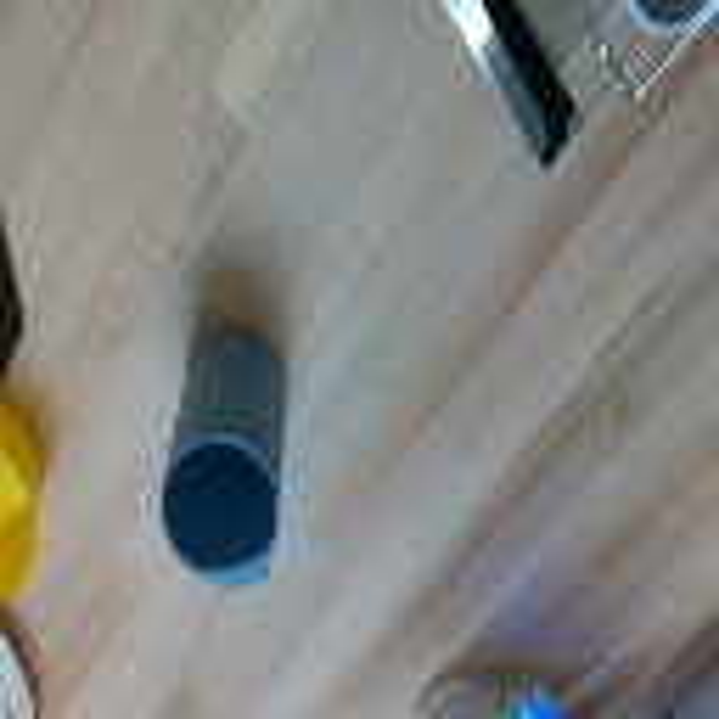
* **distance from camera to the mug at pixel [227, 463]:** 20.3 in.
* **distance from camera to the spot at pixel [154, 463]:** 21.8 in.
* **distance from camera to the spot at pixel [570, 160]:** 18.8 in.
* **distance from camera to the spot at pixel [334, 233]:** 19.3 in.
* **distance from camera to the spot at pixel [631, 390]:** 21.6 in.
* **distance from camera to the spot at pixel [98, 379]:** 20.7 in.
